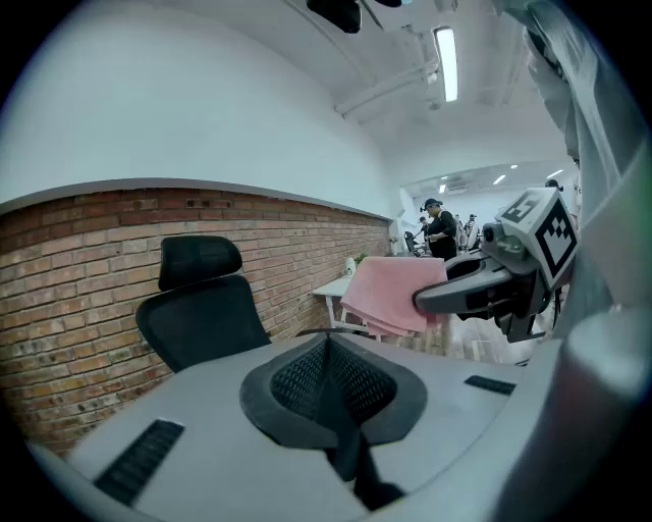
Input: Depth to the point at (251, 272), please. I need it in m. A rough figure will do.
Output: Roughly 0.84 metres
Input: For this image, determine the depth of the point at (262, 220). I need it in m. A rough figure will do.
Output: Roughly 0.93 metres
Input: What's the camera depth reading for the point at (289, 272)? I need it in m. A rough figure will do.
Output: Roughly 1.06 metres
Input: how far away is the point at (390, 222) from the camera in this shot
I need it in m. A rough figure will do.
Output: Roughly 3.15 metres
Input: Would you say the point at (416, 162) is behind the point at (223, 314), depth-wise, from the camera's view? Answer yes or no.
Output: Yes
